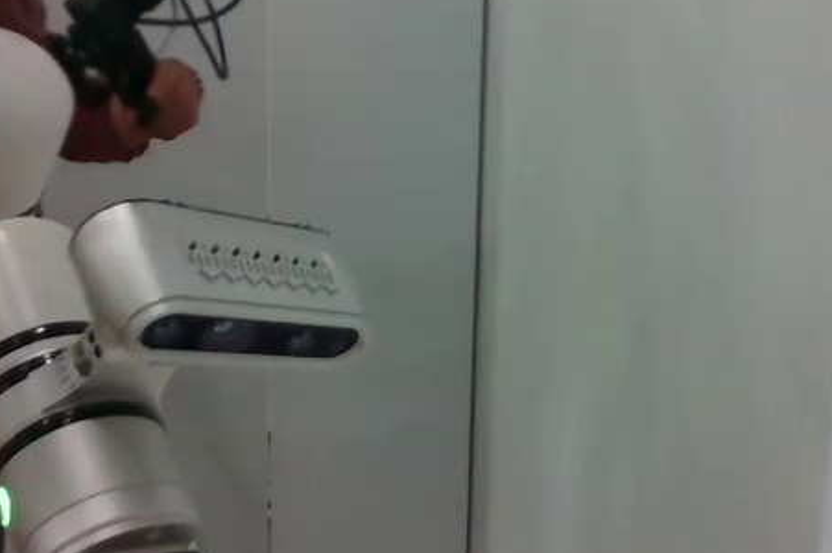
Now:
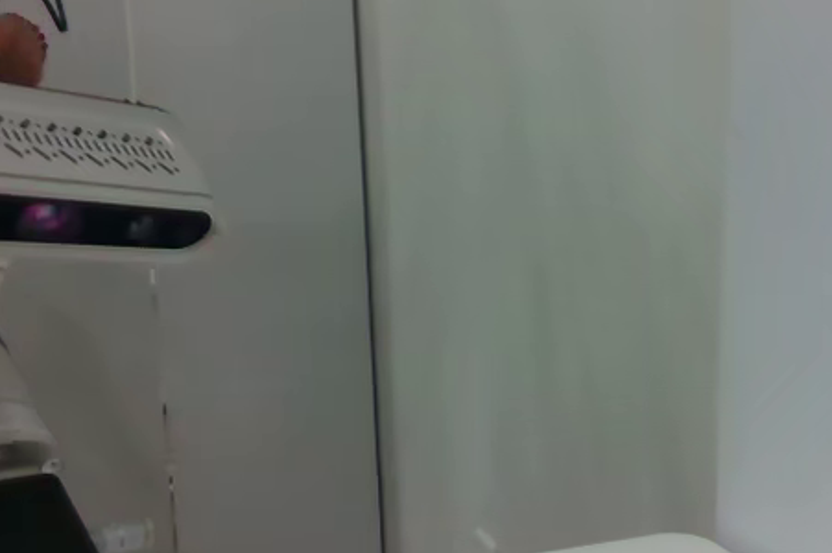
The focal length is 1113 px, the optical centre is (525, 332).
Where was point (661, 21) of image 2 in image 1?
[794, 119]
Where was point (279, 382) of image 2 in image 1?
[382, 423]
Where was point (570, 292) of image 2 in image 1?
[678, 372]
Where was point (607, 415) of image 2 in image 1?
[706, 500]
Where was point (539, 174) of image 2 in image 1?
[657, 252]
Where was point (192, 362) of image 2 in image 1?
[302, 396]
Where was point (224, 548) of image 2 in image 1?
out of view
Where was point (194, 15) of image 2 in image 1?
[337, 67]
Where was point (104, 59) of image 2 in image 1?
[249, 103]
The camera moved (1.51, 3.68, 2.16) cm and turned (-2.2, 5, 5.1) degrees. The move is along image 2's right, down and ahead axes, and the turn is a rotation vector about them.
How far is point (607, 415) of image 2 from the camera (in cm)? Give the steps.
Same point in image 1: (706, 500)
Lens distortion: small
With the camera's turn undone = (706, 500) rotated by (2.2, -5, -5.1) degrees = (619, 443)
Disparity in y = 443 - 415 = 28 px
Pixels from centre = 443 - 332 = 111 px
Depth = (focal length * move down - pixels from centre * move ahead) / disparity = (1113 * 3.68 - 111 * 2.16) / 28 = (4095.84 - 239.76) / 28 = 3856.08 / 28 = 137.7 cm
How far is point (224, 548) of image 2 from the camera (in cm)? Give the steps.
Same point in image 1: out of view, so can't triangulate
Depth by eye: about 230.2 cm
